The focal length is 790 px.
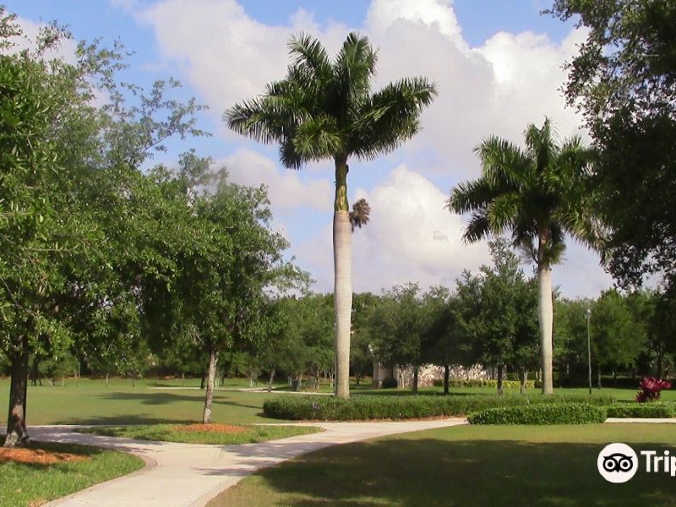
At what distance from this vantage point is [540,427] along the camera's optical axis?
26418 millimetres

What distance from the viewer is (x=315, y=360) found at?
68.5 m

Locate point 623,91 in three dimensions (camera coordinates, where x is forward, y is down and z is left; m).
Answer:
(10.67, -2.22, -3.91)

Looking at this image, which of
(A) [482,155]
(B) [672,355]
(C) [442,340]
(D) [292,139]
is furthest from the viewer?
(C) [442,340]

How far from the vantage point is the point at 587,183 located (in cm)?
1108

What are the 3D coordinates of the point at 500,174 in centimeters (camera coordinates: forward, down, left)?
(3258, -329, -677)

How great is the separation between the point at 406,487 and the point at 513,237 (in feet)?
75.2

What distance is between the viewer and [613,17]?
36.1 feet

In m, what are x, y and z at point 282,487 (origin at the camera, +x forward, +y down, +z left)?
(12.98, 3.84, 0.90)

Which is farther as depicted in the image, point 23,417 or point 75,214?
point 23,417

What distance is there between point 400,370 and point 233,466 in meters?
53.3

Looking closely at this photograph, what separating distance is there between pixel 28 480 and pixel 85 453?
4.47 meters

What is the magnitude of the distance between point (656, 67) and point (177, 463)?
11875mm

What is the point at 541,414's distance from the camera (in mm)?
27839

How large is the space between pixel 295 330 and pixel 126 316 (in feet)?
49.9

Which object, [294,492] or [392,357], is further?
[392,357]

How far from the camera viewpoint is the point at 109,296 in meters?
15.6

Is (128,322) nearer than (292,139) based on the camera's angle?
Yes

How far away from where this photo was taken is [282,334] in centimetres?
2787

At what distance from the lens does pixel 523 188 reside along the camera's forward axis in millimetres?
32109

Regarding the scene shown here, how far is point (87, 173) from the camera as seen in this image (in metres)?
14.4

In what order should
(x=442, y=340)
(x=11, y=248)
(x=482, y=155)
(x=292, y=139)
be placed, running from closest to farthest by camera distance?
(x=11, y=248)
(x=292, y=139)
(x=482, y=155)
(x=442, y=340)

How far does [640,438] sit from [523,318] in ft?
71.7
